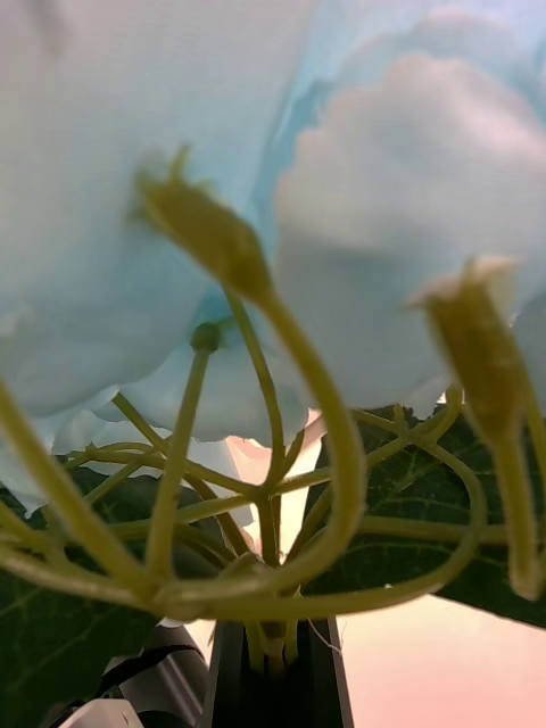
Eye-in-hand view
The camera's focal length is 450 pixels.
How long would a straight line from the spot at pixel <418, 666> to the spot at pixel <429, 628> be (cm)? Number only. 3
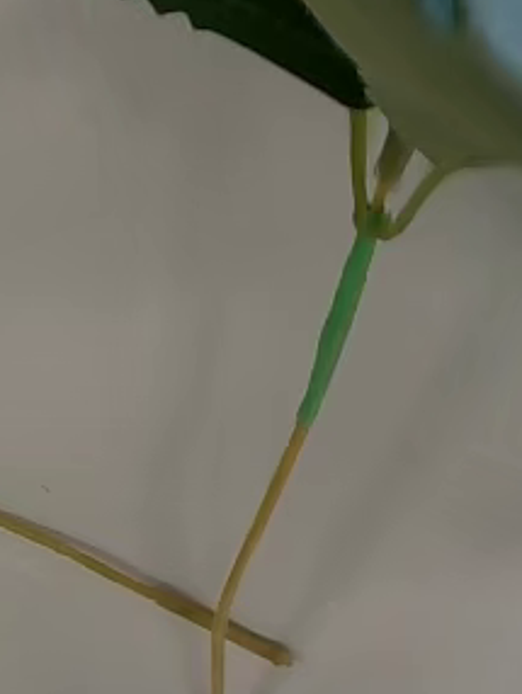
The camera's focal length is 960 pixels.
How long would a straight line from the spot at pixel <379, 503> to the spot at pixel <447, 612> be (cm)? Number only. 3
